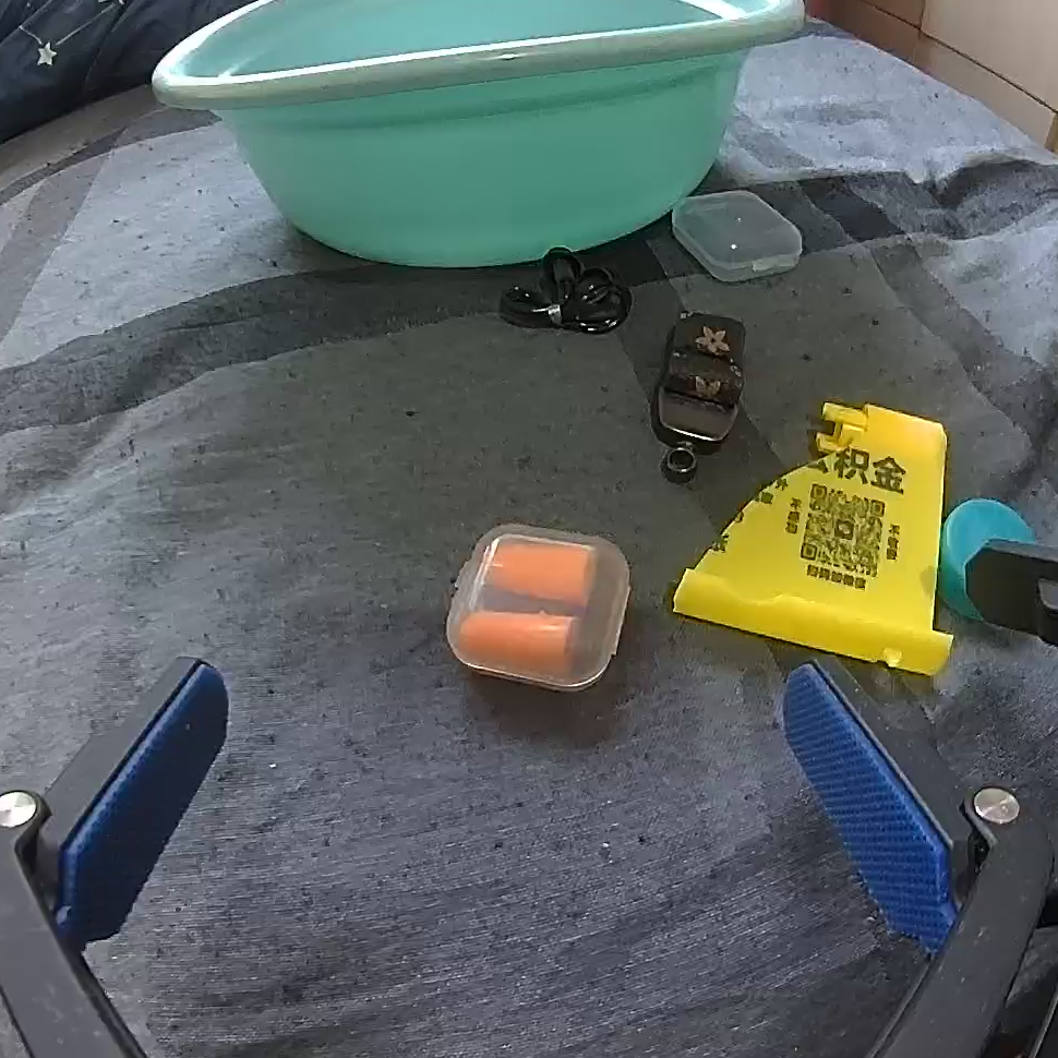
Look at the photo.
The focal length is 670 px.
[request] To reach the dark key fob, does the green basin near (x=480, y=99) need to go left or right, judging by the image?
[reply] right
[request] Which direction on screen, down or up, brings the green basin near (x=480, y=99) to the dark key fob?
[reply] down
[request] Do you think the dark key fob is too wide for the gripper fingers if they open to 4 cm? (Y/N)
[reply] N.
